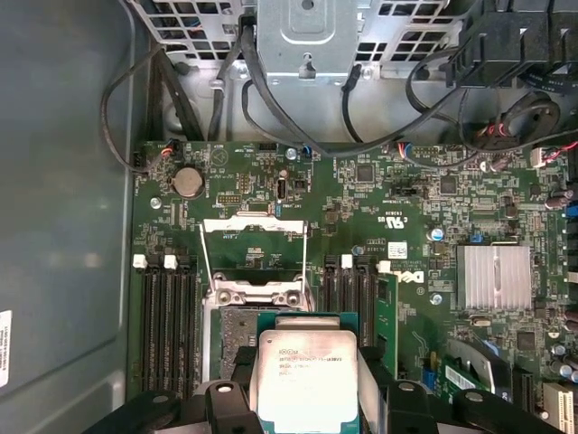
From the camera, how far is the spot at (x=236, y=211)?
=> Depth: 24.9 cm.
When you look at this picture and think about how far things are from the camera, which would you say is nearer, the finned heatsink @ (x=493, y=276) or the spot at (x=53, y=274)?
=> The spot at (x=53, y=274) is in front.
Find the distance between the finned heatsink @ (x=493, y=276) and the spot at (x=390, y=411).
=> The distance is about 17.4 cm.
Please report the distance between the lens and the cpu cover @ (x=254, y=220).
=> It's roughly 24.6 cm from the lens.
How far is the spot at (x=146, y=303) from me, looking through this camera?
=> About 24.3 cm.
